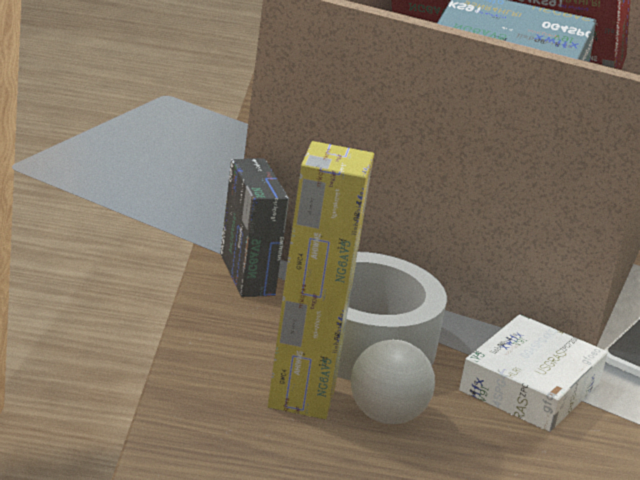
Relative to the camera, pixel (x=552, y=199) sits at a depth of 43 inches.
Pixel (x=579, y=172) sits 42 inches from the camera.
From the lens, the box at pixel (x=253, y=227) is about 43 inches away.
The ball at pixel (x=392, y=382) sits 38 inches from the camera.
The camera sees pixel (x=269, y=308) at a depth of 44 inches.
